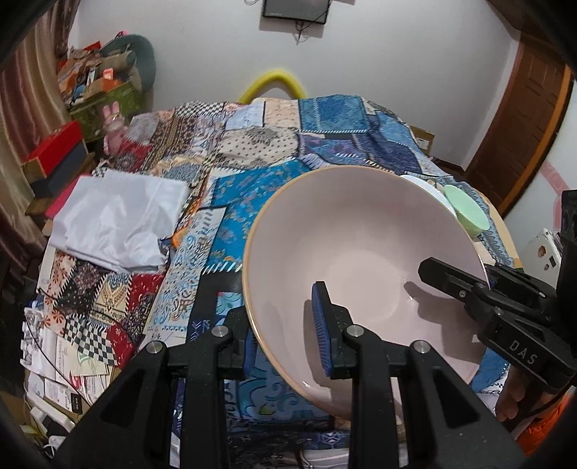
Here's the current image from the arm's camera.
Input: Find a pink bowl. Give the pixel, then the depth in cm.
Output: 361,253, 15.8 cm
